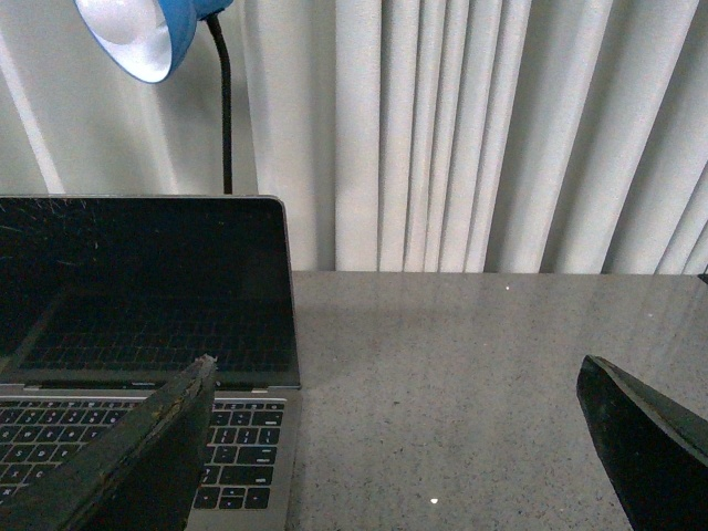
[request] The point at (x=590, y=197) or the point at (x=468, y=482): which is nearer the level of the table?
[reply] It's the point at (x=468, y=482).
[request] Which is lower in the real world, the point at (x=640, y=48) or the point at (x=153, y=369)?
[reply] It's the point at (x=153, y=369).
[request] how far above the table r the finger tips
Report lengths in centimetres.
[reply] I'd estimate 25 centimeters.
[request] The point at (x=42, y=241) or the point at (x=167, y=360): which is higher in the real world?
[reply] The point at (x=42, y=241) is higher.
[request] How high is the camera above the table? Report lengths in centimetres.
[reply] The camera is at 33 centimeters.
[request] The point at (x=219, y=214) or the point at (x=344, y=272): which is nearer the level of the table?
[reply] It's the point at (x=344, y=272).
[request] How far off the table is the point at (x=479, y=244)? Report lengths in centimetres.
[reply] Its height is 5 centimeters.
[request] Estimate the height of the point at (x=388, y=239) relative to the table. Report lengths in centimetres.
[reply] It's 5 centimeters up.
